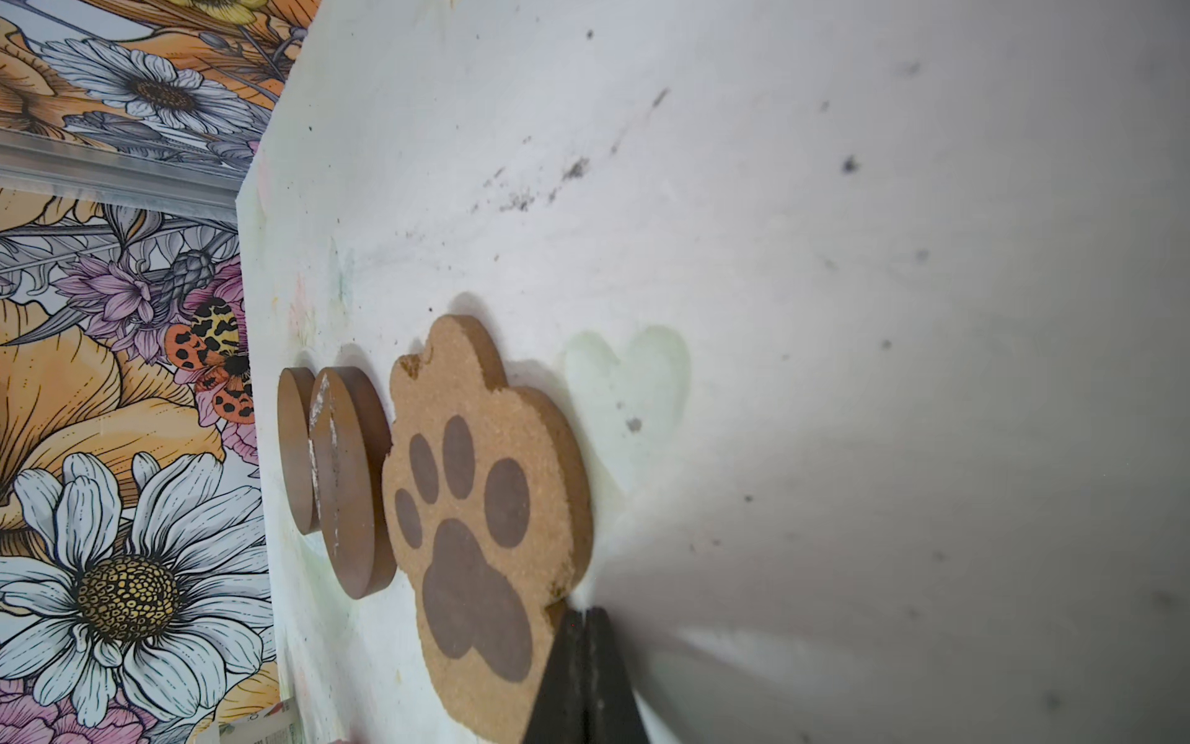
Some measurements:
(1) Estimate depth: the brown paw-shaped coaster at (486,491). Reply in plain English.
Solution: Roughly 115 mm.
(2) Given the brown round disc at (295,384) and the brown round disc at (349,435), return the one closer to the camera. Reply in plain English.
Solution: It's the brown round disc at (349,435).
